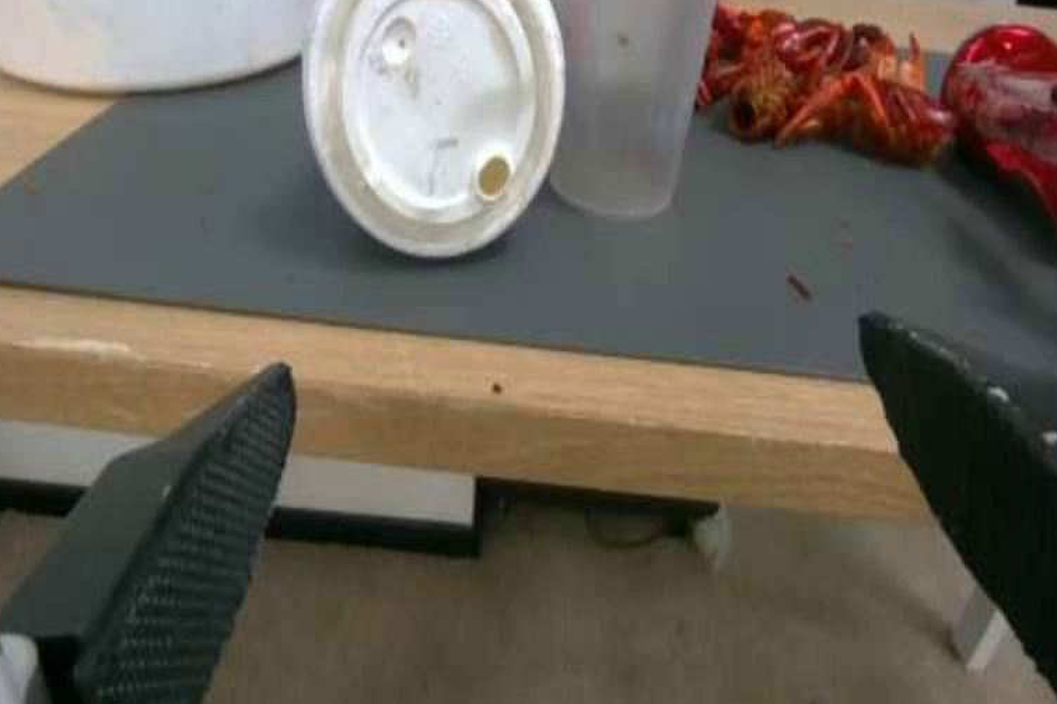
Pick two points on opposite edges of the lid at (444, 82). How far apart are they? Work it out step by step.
True size ≈ 8.6 cm
Edge pixels: (304, 82), (563, 82)
Apparent size = 563 − 304 = 259 px
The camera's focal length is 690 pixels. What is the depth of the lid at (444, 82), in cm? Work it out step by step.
Depth = focal length × true size / apparent size = 690 × 8.6 / 259 = 22.9 cm
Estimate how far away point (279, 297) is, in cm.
22.7
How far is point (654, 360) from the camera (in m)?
0.220
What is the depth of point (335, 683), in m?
0.975
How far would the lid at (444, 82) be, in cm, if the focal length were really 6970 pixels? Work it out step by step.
Depth = focal length × true size / apparent size = 6970 × 8.6 / 259 = 231.4 cm
